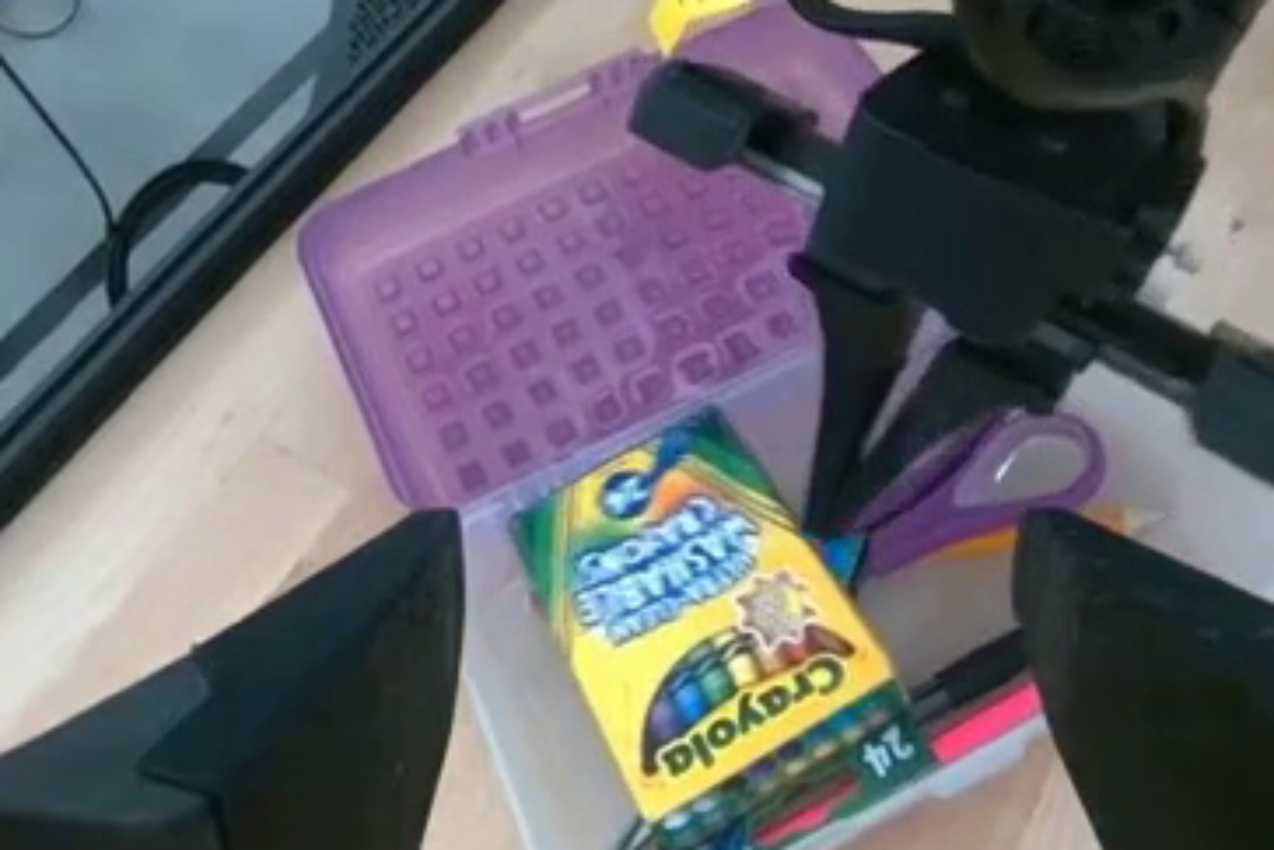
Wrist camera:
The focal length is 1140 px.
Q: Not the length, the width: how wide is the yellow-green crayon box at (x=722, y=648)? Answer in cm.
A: 7.1 cm.
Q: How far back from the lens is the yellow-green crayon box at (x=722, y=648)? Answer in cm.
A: 29.3 cm.
